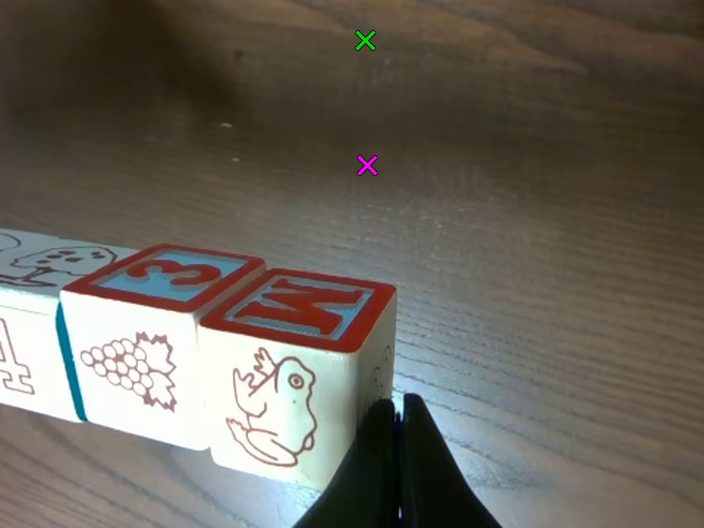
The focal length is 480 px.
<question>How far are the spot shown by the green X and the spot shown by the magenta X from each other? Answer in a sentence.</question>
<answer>I get 5.7 cm.</answer>
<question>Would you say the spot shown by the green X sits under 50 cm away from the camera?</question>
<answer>yep</answer>
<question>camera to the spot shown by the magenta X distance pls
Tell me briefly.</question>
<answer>Estimated at 22.2 cm.</answer>
